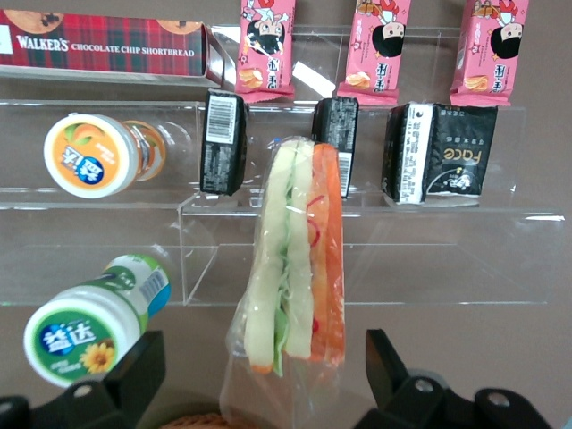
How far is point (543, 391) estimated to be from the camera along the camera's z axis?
46.8 centimetres

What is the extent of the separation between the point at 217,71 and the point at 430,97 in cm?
23.4

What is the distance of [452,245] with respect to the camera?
0.410 m

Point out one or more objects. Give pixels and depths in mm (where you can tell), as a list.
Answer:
- sandwich (293, 260): 189 mm
- acrylic rack (375, 224)

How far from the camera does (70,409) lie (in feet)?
0.295

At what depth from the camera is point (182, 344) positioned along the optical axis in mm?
440

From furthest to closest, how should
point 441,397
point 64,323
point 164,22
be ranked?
point 164,22 → point 64,323 → point 441,397

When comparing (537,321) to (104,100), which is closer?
(104,100)

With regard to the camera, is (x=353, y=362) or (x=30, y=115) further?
(x=353, y=362)

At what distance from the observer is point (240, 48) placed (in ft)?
1.010

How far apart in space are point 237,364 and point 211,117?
0.538 ft

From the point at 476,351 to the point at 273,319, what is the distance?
40.5cm

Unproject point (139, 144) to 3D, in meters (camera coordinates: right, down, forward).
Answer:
(-0.109, -0.052, 0.250)

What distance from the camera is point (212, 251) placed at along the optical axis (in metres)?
0.415

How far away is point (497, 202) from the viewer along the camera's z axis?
14.93 inches

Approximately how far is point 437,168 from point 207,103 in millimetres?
187

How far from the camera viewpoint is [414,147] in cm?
25.3

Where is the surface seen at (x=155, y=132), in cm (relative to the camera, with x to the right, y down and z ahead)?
(-11.5, -7.1, 29.4)
